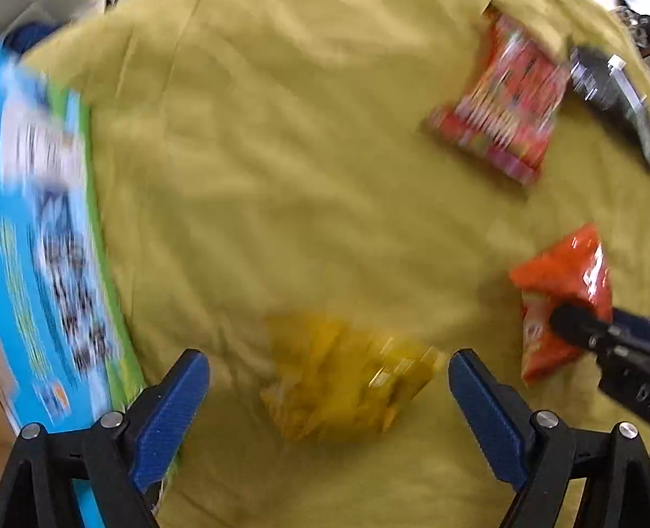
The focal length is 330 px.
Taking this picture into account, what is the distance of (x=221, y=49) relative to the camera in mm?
145

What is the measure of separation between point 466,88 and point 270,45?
0.12m

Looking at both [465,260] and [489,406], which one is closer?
[489,406]

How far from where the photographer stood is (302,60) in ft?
0.50

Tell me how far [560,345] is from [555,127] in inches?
5.48

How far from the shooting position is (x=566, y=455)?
51 mm

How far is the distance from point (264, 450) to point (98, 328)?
0.12 meters

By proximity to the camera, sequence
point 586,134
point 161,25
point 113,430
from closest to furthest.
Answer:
point 113,430, point 161,25, point 586,134

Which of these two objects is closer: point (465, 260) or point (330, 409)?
point (330, 409)

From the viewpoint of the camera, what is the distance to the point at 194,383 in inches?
3.98

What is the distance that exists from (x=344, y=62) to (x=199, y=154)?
93 millimetres

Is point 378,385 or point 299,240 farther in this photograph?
point 299,240

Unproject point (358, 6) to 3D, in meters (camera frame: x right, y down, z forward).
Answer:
(0.020, -0.155, 0.149)

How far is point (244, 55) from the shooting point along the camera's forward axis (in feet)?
0.48

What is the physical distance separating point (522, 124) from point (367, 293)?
0.433ft

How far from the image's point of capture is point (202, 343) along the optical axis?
0.17 m

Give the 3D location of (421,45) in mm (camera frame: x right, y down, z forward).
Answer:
(57, -130, 155)

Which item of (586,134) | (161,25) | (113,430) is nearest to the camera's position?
(113,430)

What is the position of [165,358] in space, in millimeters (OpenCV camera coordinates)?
(-93, 56, 169)

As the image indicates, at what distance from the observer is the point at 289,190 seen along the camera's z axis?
0.531 feet

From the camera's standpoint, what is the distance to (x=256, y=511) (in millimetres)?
178

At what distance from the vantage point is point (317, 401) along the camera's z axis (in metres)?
0.14

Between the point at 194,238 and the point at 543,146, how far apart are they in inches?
8.01
